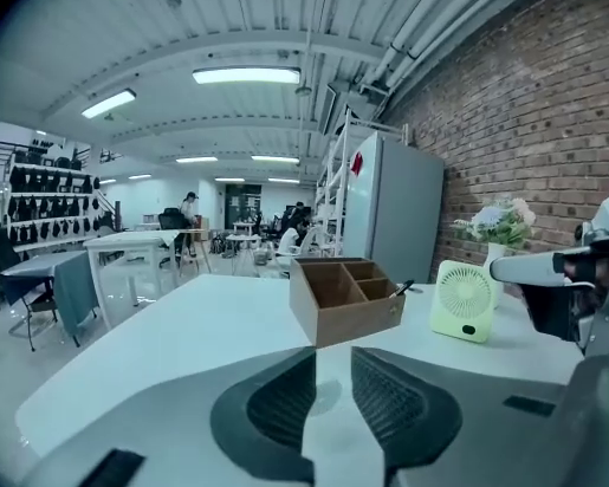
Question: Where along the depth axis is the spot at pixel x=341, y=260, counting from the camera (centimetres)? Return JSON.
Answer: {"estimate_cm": 42.9}

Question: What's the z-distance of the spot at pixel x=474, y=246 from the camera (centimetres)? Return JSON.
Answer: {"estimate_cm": 75.7}

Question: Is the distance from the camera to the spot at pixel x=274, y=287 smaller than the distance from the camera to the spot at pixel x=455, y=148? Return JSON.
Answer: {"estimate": true}

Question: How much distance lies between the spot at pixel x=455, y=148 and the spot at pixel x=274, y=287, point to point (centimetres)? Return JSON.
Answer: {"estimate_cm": 141.5}

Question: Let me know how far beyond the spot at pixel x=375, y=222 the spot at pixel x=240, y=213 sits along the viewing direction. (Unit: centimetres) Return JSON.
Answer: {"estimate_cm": 326.4}

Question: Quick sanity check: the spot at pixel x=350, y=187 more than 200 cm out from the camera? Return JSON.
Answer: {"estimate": false}

